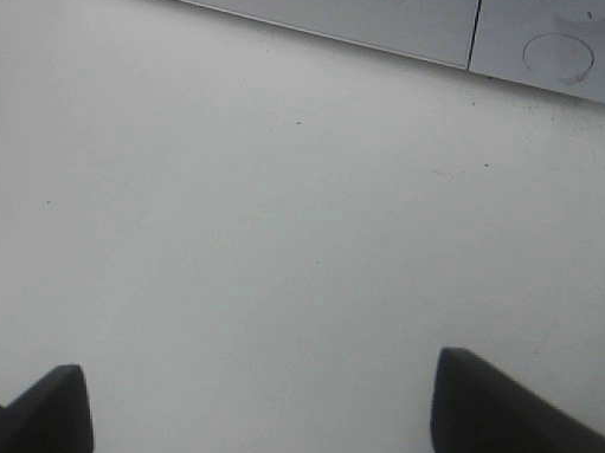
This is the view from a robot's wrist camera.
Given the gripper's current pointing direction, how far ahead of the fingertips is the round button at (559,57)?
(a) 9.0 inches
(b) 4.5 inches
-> (a)
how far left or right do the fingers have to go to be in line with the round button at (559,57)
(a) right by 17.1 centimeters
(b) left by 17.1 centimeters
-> (a)
